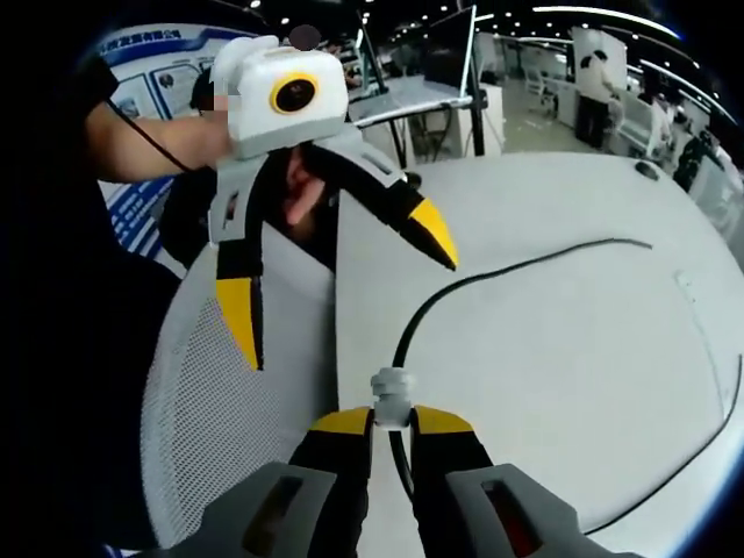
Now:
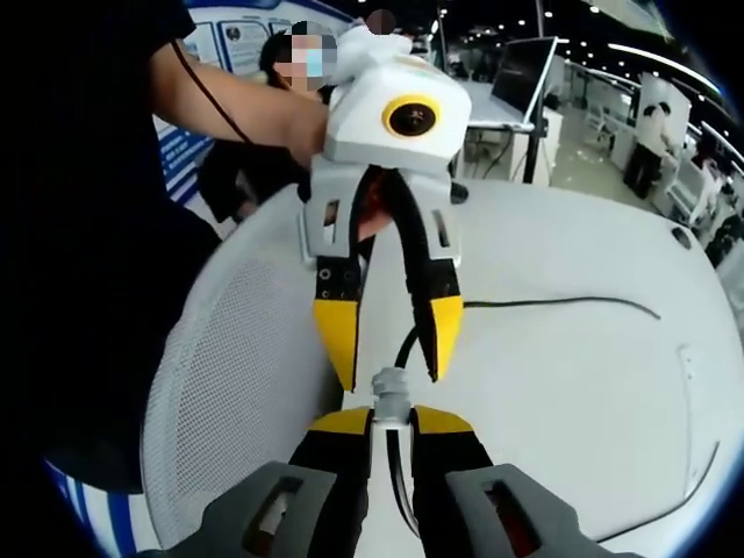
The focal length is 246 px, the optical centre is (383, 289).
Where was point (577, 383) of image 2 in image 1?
[583, 333]
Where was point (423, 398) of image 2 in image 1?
[423, 396]
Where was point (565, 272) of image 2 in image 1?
[539, 228]
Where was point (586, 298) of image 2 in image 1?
[567, 247]
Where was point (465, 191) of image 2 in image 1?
[418, 177]
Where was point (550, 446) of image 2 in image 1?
[576, 406]
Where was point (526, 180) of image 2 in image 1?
[477, 153]
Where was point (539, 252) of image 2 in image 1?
[508, 216]
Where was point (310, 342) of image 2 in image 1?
[295, 363]
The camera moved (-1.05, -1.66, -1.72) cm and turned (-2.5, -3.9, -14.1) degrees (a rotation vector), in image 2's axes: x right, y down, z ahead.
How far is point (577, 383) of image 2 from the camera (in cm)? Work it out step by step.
Same point in image 1: (583, 333)
Lens distortion: too large to triangulate
Depth by eye ≈ 21.7 cm
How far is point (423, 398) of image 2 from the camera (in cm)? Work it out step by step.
Same point in image 1: (423, 396)
Lens distortion: too large to triangulate
Depth by eye ≈ 24.6 cm
